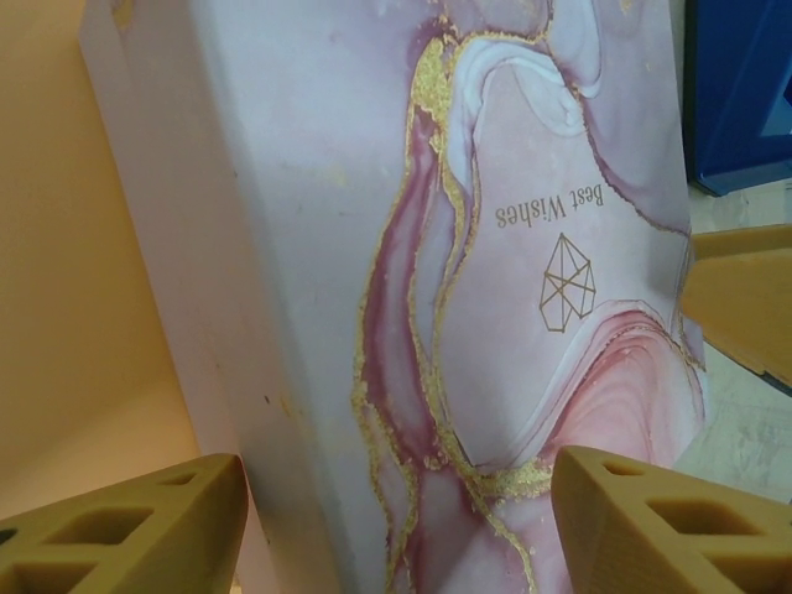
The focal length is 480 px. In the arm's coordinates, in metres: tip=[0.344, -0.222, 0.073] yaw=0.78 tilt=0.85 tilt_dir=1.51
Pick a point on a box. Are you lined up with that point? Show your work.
Box: at (520, 248)
Where the gripper would land if lowered vertically: (395, 469)
Offset right in the picture ≈ 0.021 m
Offset up in the picture ≈ 0.044 m
Picture right, in the arm's axes = (cos(yaw), sin(yaw)) = (cos(0.78), sin(0.78)) = (0.711, 0.703)
Picture up, in the arm's axes = (-sin(yaw), cos(yaw)) = (-0.703, 0.711)
Move = offset right × picture right + offset up × picture up = 0.021 × (0.711, 0.703) + 0.044 × (-0.703, 0.711) = (-0.016, 0.046) m
Target = tip + move = (0.344, -0.222) + (-0.016, 0.046) = (0.328, -0.176) m
Length of the move = √((-0.016)² + 0.046²) = 0.049 m
Lined up (within 0.02 m)? 0.049 ≥ 0.02, so no
